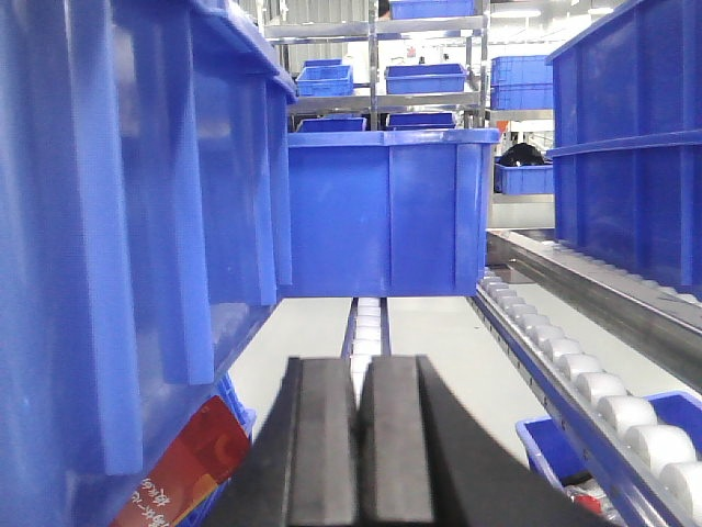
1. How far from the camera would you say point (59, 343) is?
Depth: 17 centimeters.
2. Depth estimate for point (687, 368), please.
That's 47 centimeters.
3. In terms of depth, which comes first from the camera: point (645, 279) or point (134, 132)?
Should be point (134, 132).
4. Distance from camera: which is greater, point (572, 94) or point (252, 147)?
Point (572, 94) lies farther out.
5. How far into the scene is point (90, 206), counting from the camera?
Looks like 16 centimeters.
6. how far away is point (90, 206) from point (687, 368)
Close to 50 centimeters.
